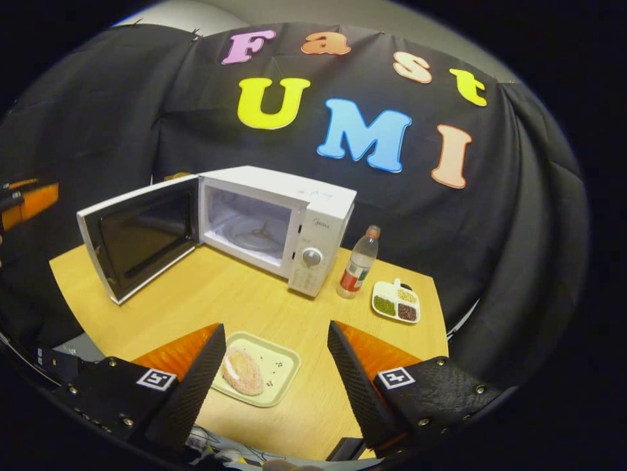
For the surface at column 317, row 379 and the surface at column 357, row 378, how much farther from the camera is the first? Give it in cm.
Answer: The additional distance from the camera to the surface at column 317, row 379, beyond the surface at column 357, row 378, is 21.5 cm.
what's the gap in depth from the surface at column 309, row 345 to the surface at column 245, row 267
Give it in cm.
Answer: The surface at column 245, row 267 is more remote from the camera than the surface at column 309, row 345 by 17.5 cm.
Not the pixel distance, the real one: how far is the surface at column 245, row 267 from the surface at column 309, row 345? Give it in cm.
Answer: Measured in 3D, the distance from the surface at column 245, row 267 to the surface at column 309, row 345 is 29.3 cm.
